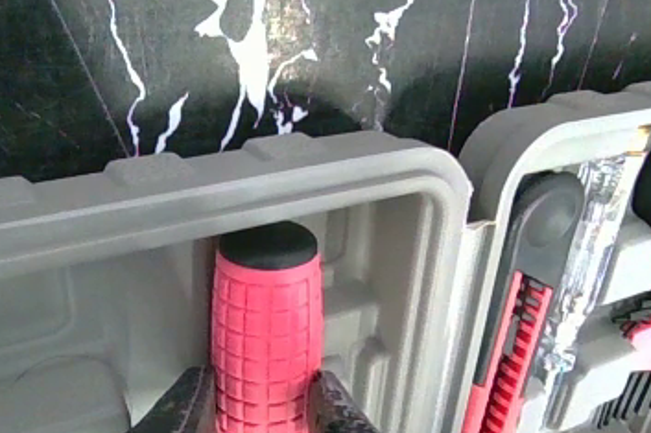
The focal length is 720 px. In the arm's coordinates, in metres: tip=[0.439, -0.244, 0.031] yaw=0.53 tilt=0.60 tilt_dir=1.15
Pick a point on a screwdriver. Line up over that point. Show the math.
Screwdriver: pixel (268, 284)
Going straight down, the gripper lands at: (259, 383)
Gap right in the picture ≈ -0.001 m
Gap up in the picture ≈ 0.027 m
Picture right, in the arm's axes = (cos(yaw), sin(yaw)) = (cos(0.53), sin(0.53)) = (0.863, 0.506)
Picture up, in the arm's axes = (-sin(yaw), cos(yaw)) = (-0.506, 0.863)
Move = gap right * picture right + gap up * picture up = -0.001 * (0.863, 0.506) + 0.027 * (-0.506, 0.863) = (-0.015, 0.023) m
Target = tip + move = (0.439, -0.244) + (-0.015, 0.023) = (0.424, -0.221) m
Distance to move = sqrt((-0.015)^2 + 0.023^2) = 0.027 m
Lined up before moving (within 0.02 m)? 0.027 >= 0.02, so no
